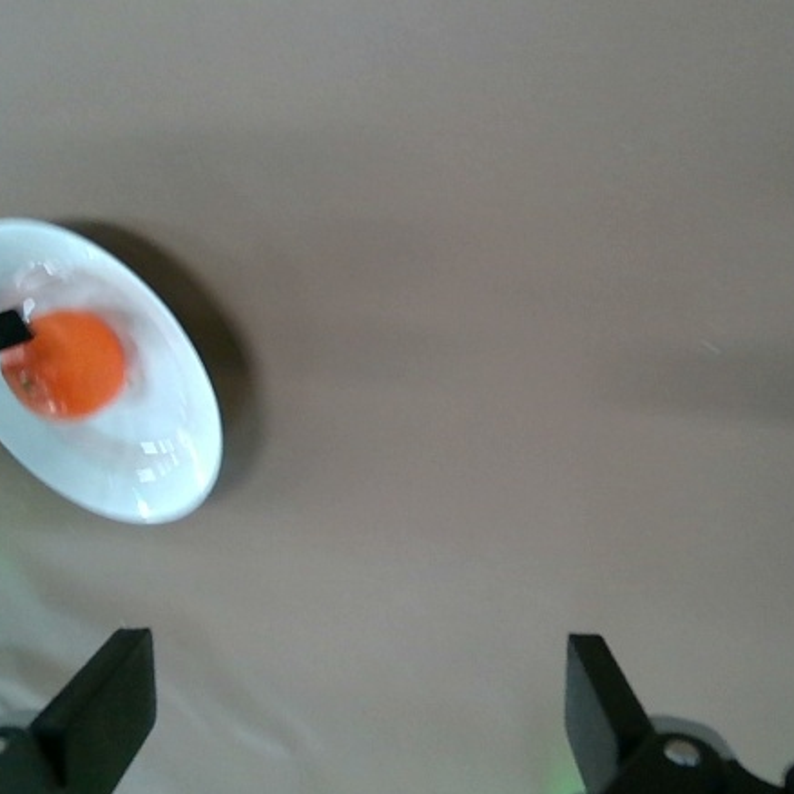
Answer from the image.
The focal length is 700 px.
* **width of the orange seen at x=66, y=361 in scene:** 73 millimetres
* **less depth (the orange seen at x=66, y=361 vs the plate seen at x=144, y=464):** The orange
